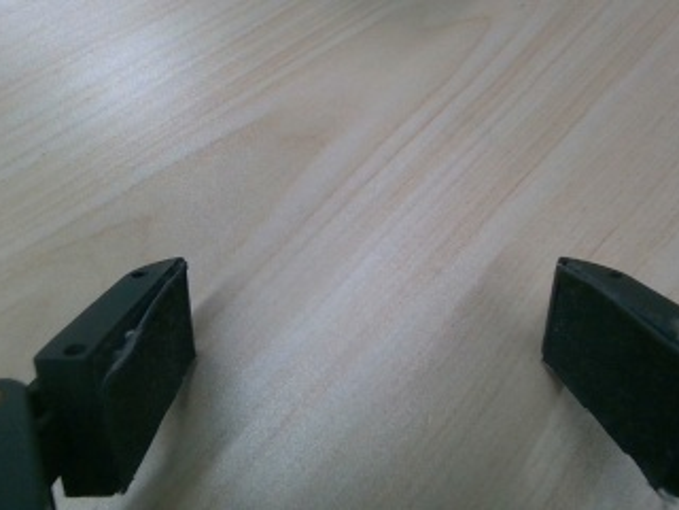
Q: Between the surface at (26, 166) and the surface at (387, 83), which is at greater depth?
A: surface at (387, 83)
Q: Measure the straight-line distance from the surface at (376, 132) to the surface at (643, 28). (Unit: millimetres) Leave out the unit.
A: 108
Q: Give me the range from the camera to the surface at (376, 132). (Unit: millimetres) Leave out the unit.
A: 135
Q: Is the surface at (643, 28) located more distant from the camera compared to the surface at (523, 338)? Answer yes or no.
A: yes
